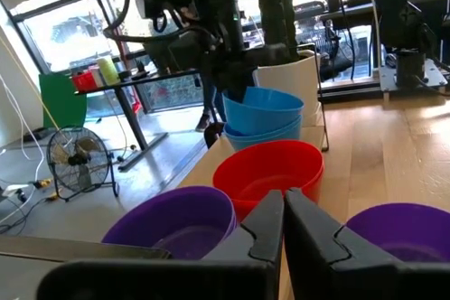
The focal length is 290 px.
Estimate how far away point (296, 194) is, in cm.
9.6
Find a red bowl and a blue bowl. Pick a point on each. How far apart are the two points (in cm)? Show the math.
Red bowl: at (280, 164), depth ≈ 37.8 cm
Blue bowl: at (257, 118), depth ≈ 40.0 cm
Offset across the image ≈ 6.8 cm
Depth offset = 40.0 - 37.8 = 2.2 cm
Total distance = √(offset across the image² + depth offset²) = √(6.8² + 2.2²) = 7.1 cm
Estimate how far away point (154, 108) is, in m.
3.984
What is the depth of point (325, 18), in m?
1.213
